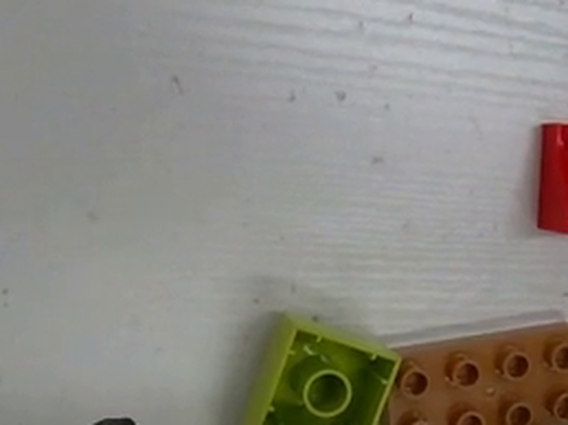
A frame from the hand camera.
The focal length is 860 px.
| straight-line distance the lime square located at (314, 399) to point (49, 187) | 3.4 inches |
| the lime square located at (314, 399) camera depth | 9.1 inches |
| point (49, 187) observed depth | 9.2 inches |
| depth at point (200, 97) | 9.4 inches |
